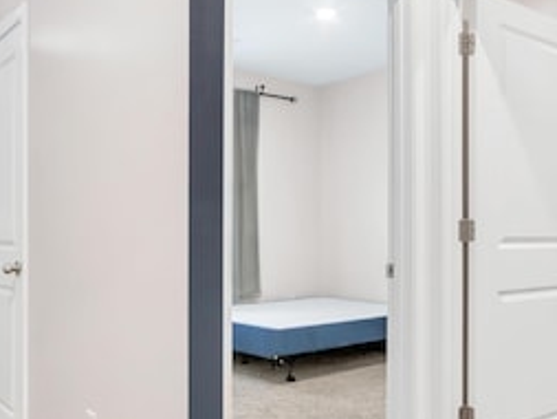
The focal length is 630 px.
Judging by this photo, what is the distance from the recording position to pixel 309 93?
22.5 ft

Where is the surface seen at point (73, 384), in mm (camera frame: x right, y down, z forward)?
(-773, 659, 2299)

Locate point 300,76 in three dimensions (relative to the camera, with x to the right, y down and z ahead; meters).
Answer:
(0.21, -1.35, 6.46)

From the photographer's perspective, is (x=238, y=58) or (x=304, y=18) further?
(x=238, y=58)

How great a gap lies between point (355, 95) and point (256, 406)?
3.71 m

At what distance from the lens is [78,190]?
2298 mm

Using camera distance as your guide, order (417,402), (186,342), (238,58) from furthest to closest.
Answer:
1. (238,58)
2. (417,402)
3. (186,342)

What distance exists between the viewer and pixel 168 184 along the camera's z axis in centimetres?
178

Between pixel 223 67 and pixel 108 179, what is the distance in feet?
1.95

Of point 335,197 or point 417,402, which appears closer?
point 417,402

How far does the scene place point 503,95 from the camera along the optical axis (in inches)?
102

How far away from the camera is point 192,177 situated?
5.61 ft

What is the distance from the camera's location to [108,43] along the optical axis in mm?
2121

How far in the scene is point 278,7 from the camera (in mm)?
4500

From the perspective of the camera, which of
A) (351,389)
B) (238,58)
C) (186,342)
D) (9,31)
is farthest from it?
(238,58)

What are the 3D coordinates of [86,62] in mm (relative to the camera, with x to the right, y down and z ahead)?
(-704, -532, 2269)

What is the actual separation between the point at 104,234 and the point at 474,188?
141cm

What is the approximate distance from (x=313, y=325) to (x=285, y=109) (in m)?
2.73

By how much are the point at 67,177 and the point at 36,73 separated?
0.59m

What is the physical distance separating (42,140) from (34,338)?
848 mm

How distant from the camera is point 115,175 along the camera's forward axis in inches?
80.8

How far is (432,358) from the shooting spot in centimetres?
242

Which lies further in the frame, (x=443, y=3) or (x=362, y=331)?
(x=362, y=331)
